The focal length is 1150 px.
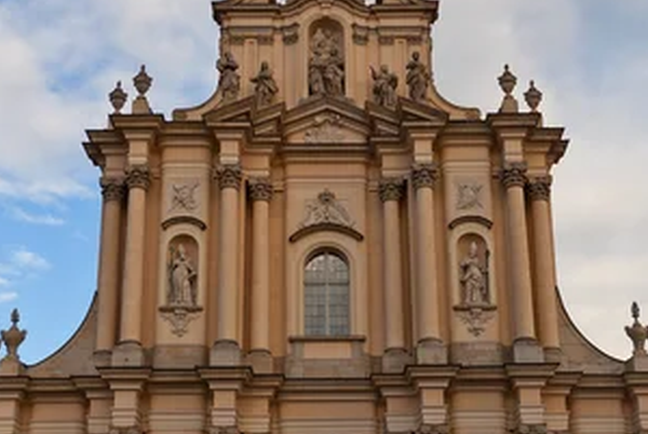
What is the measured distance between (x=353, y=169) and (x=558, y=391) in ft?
21.7

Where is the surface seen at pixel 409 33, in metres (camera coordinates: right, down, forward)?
(2.04, -4.39, 27.41)

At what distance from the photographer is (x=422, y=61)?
2709 cm

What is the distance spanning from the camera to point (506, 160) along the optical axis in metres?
25.1

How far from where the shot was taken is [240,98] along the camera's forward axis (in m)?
26.4

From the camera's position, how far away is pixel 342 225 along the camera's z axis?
25.1 m

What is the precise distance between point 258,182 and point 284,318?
307 cm

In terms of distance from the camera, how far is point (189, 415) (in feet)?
76.2

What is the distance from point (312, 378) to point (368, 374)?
1179 mm

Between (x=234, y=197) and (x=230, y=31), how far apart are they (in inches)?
188

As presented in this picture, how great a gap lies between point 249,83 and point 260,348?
6638 mm

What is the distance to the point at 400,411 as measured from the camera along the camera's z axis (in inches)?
913

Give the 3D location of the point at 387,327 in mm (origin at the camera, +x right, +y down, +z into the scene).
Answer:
(1344, 2318, 24143)

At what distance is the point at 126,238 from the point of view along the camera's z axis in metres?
24.8

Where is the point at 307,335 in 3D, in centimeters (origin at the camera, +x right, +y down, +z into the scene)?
(-34, 251, 2427)

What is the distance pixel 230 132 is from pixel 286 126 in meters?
1.48

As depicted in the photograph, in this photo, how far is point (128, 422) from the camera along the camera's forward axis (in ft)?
74.8

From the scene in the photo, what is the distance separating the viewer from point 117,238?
2519 cm
